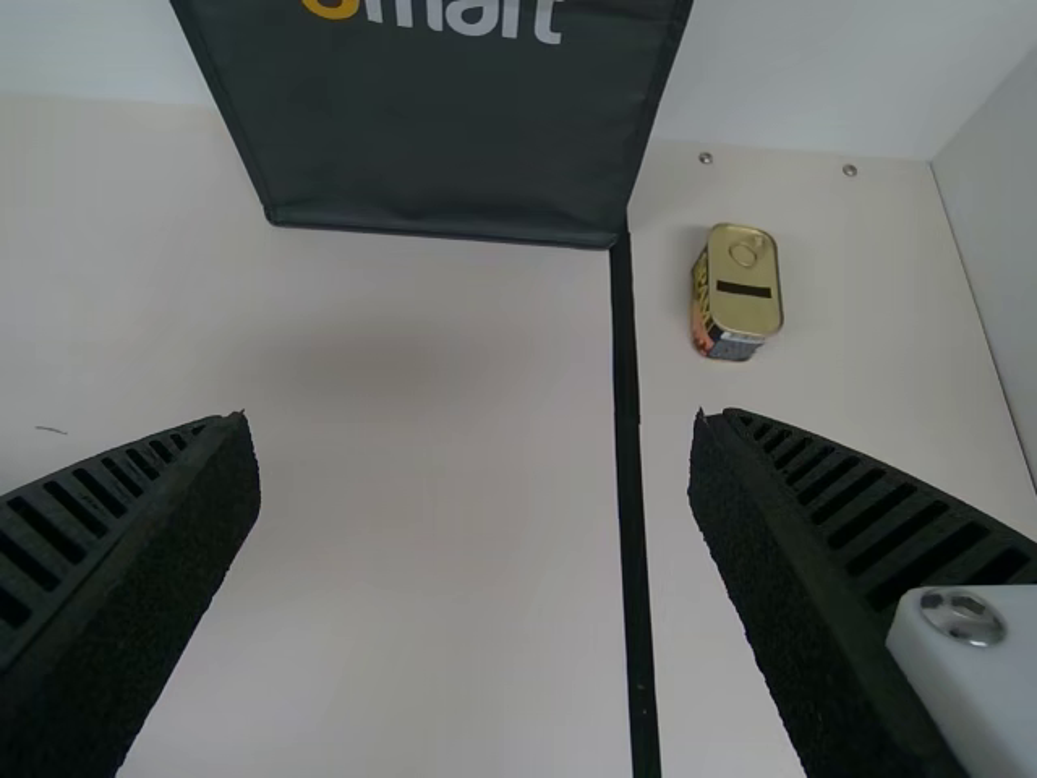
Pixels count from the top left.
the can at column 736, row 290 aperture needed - 6 cm.
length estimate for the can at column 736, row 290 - 11 cm.
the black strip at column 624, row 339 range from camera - 51 cm.
